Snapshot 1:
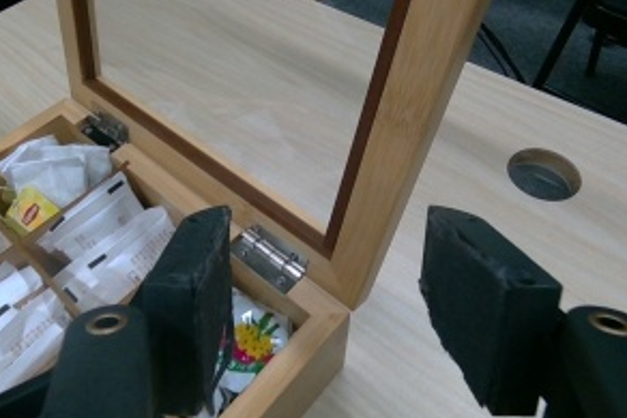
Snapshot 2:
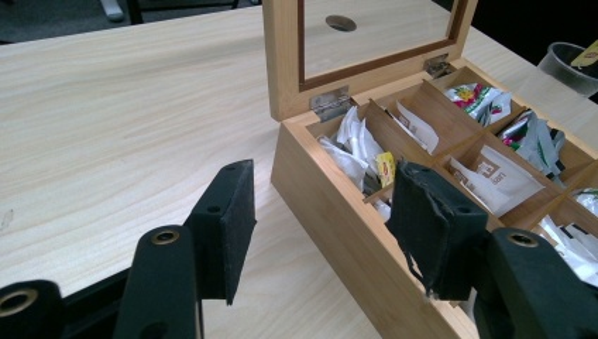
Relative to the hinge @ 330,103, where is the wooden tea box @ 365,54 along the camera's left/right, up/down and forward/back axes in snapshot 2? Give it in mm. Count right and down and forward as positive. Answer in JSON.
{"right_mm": 30, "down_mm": -42, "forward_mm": 11}
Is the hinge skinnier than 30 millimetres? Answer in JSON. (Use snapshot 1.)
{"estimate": true}
